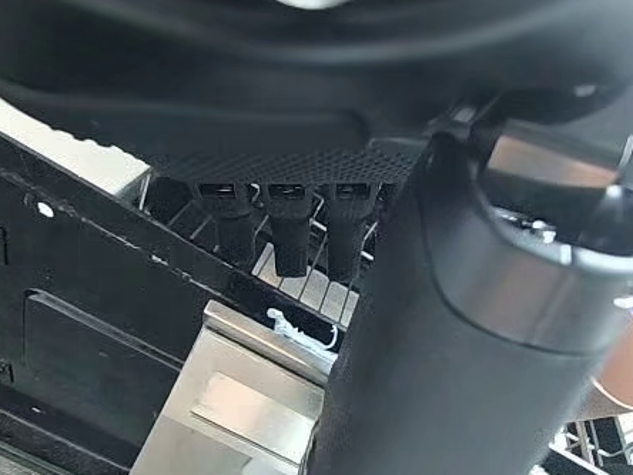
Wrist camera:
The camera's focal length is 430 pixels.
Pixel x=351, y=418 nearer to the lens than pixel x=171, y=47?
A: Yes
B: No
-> B
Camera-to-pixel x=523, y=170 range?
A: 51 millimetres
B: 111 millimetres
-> A
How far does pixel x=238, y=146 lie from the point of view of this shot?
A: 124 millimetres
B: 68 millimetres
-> B
